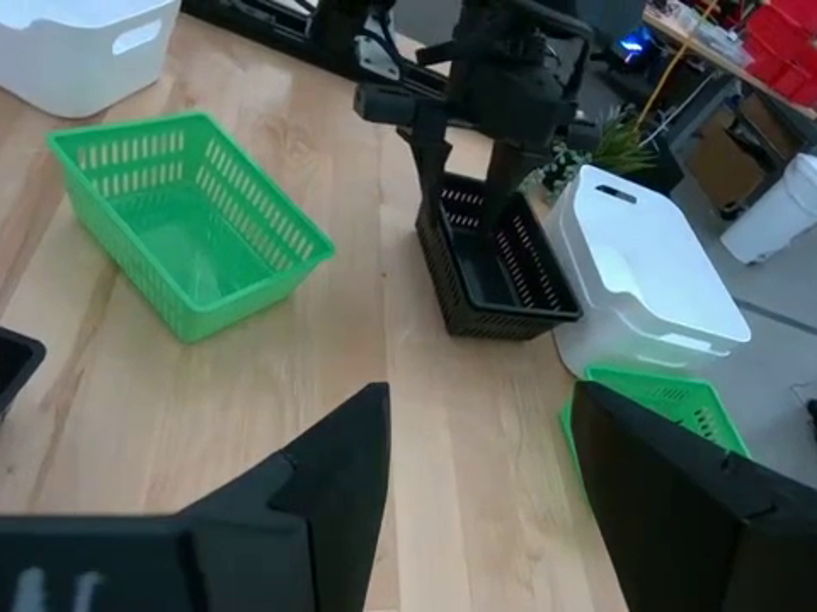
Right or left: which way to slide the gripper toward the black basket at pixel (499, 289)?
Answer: For the black basket at pixel (499, 289), it's right.
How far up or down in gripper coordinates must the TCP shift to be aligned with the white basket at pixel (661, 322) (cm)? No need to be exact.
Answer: It's 10 cm down.
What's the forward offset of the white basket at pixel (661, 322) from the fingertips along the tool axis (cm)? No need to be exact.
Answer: Approx. 30 cm.
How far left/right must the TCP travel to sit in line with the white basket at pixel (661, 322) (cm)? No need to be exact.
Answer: Close to 17 cm right.
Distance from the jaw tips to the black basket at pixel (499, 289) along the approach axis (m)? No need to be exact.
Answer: 0.38 m along the approach axis.
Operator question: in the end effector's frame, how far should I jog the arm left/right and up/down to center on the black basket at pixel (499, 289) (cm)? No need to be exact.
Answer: You'd move 5 cm right and 10 cm down.
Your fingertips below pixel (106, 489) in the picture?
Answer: No.
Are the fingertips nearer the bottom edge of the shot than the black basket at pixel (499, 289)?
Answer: Yes.
